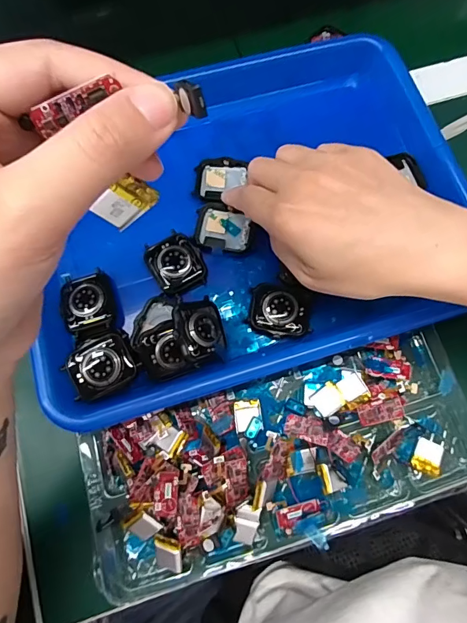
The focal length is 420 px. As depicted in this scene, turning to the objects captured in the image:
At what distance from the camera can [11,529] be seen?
0.653ft

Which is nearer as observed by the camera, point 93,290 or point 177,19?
point 93,290

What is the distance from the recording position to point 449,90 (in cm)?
43.9

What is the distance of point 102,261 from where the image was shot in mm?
321

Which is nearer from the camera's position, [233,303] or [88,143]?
[88,143]

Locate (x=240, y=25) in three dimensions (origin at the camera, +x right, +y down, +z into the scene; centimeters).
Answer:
(1.9, -74.5, 107.0)

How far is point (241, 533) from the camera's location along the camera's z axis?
274mm

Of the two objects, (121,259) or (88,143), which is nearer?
(88,143)

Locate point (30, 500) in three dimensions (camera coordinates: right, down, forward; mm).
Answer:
(-136, 126, 290)

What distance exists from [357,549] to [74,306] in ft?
0.996

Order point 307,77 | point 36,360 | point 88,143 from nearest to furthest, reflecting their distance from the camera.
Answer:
point 88,143
point 36,360
point 307,77

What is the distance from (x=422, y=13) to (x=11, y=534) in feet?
4.175

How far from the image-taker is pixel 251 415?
0.952 feet

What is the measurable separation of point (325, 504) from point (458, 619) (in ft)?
0.290

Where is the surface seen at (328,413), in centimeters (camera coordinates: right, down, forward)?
(6.4, 6.9, 28.8)

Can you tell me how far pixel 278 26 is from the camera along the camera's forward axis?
1079 millimetres

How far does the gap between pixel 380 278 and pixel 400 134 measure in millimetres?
181

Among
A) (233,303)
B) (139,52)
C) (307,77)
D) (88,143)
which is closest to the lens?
(88,143)

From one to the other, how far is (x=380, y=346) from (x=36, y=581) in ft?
0.907

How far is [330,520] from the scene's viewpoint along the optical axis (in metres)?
0.283

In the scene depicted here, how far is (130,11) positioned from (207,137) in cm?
88.2

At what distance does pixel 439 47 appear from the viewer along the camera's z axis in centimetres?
101.4

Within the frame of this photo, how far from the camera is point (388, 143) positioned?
33.9cm
